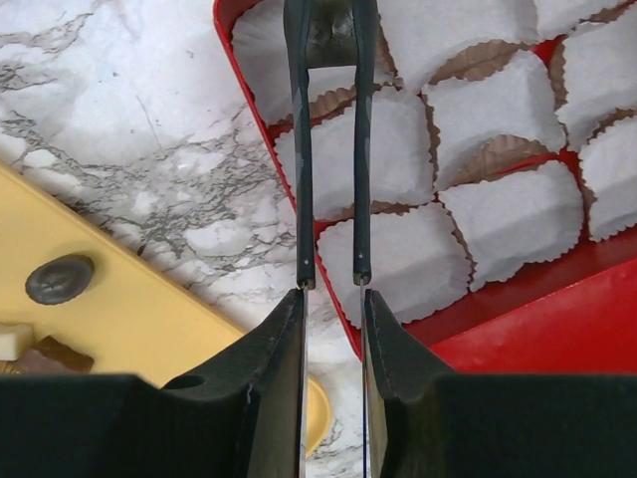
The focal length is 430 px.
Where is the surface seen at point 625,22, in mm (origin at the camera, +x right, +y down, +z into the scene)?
(181, -128, 238)

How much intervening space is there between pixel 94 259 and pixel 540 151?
0.279m

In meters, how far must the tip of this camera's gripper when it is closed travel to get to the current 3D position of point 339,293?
0.124

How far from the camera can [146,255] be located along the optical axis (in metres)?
0.277

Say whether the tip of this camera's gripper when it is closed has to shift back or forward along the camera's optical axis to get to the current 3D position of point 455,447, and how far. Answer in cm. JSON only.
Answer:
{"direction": "back", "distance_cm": 11.6}

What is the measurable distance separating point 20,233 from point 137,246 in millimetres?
66

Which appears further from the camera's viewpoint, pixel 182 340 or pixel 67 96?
pixel 182 340

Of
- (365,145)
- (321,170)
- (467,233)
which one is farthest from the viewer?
(467,233)

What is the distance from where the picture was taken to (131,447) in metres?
0.038

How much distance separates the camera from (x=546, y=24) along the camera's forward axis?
23.6 cm

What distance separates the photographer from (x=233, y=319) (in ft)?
0.942

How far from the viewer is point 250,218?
273 mm

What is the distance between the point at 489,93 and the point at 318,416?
24.0 centimetres

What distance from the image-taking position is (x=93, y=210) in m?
0.271

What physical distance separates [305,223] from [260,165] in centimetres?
13.5

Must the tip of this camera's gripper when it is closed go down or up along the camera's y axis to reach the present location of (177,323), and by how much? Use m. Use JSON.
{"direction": "down", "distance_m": 0.033}

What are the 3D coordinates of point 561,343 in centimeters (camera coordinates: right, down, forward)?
(17.6, 7.5, 29.5)

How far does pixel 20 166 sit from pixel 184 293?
0.117 m

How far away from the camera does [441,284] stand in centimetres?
28.0

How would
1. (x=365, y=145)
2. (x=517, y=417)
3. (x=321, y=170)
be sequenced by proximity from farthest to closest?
(x=321, y=170) → (x=365, y=145) → (x=517, y=417)

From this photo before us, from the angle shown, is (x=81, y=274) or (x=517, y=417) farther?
(x=81, y=274)

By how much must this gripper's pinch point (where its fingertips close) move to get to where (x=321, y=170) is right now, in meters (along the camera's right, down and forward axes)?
(-0.004, -0.060, 0.102)

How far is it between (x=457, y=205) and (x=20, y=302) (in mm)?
277

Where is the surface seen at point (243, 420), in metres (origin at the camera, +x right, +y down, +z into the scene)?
(-0.010, 0.026, 0.061)

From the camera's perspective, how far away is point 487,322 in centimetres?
22.7

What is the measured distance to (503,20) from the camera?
23.9 centimetres

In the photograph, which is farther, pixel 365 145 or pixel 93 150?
pixel 93 150
